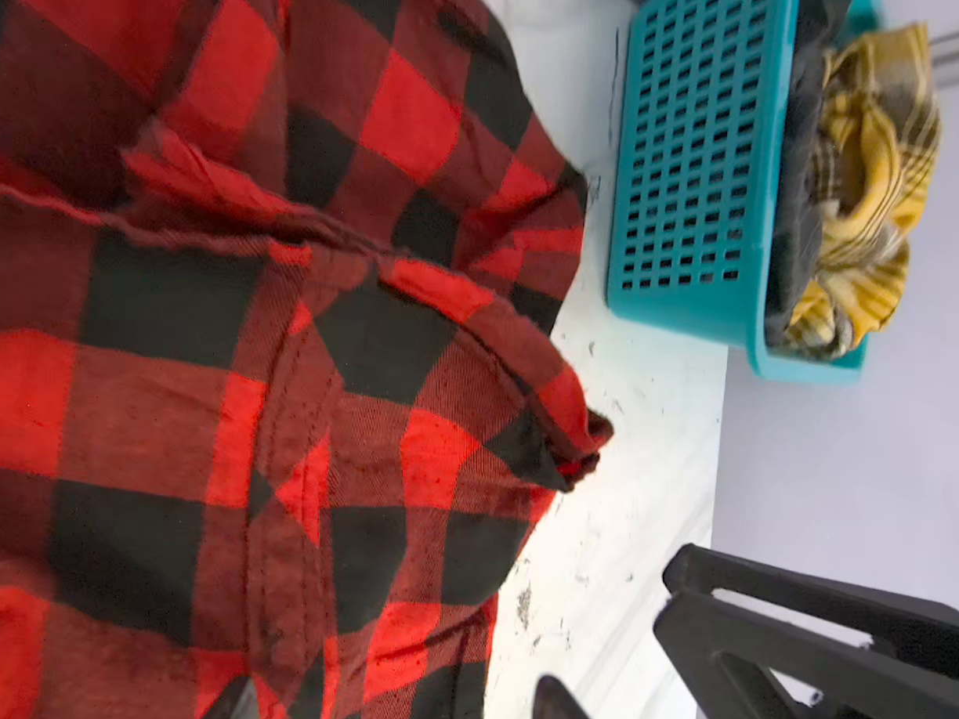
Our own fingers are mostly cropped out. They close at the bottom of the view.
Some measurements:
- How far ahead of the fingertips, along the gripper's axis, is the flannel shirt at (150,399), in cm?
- 7.0cm
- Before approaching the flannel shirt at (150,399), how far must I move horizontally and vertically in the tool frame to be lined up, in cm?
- left by 6.8cm, up by 2.4cm
